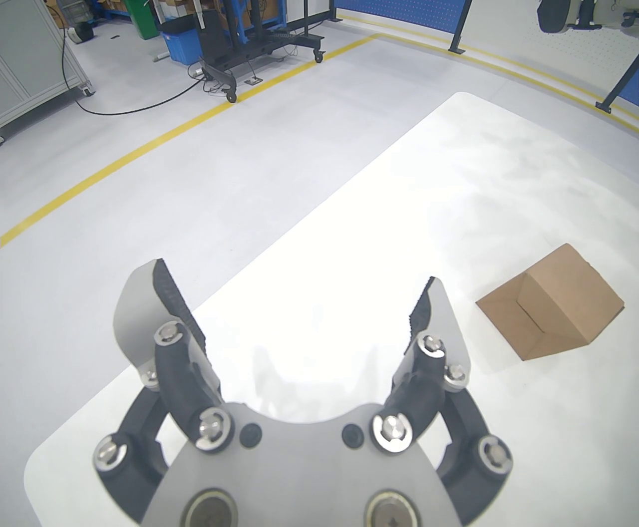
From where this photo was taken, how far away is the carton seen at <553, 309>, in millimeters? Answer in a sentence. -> The carton seen at <553, 309> lies at roughly 210 millimeters from the camera.
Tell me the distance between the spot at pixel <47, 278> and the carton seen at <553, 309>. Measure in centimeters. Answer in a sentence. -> The distance of the spot at pixel <47, 278> from the carton seen at <553, 309> is about 162.5 centimeters.
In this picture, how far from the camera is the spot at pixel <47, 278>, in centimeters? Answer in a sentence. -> The camera is separated from the spot at pixel <47, 278> by 101.2 centimeters.
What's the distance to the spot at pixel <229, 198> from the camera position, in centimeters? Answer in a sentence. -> From the lens, the spot at pixel <229, 198> is about 123.0 centimeters away.
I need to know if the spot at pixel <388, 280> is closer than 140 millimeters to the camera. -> Nope.
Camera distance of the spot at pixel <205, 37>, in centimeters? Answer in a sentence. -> The depth of the spot at pixel <205, 37> is 159.7 centimeters.
